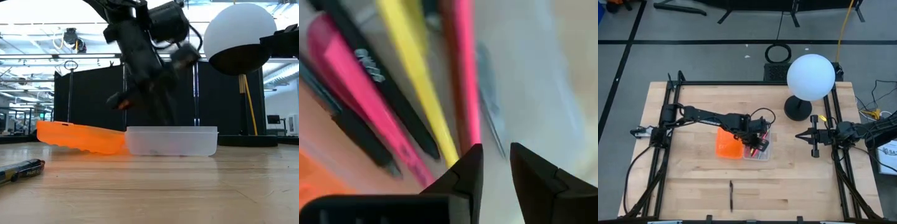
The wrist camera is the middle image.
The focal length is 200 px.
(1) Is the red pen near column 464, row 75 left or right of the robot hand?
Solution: Left
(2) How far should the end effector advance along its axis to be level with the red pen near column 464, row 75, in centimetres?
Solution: 2.3 centimetres
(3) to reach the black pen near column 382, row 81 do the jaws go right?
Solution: No
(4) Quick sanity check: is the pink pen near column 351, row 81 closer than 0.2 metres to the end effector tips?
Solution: Yes
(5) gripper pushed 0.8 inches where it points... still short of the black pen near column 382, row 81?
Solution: No
